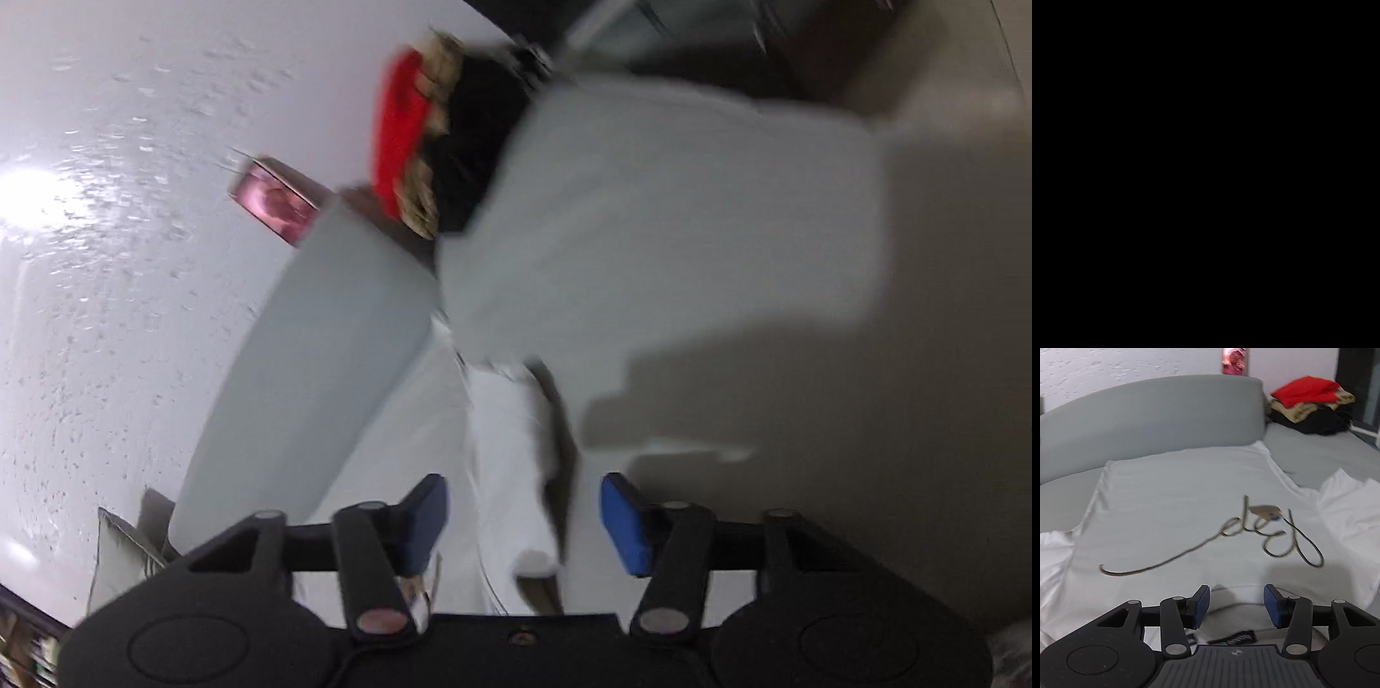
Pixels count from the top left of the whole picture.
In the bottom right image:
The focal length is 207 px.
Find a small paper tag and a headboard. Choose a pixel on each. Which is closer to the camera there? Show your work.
Small paper tag: at (1268, 511), depth ≈ 30.5 cm
Headboard: at (1139, 420), depth ≈ 46.4 cm
Comparison: 30.5 < 46.4
Closer to the camera: small paper tag
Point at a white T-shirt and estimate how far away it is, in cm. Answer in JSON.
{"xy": [1192, 500], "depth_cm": 32.7}
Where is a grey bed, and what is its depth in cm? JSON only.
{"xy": [1333, 456], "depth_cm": 39.4}
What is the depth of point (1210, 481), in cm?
38.3
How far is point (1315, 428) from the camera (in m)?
0.476
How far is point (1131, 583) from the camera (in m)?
0.185
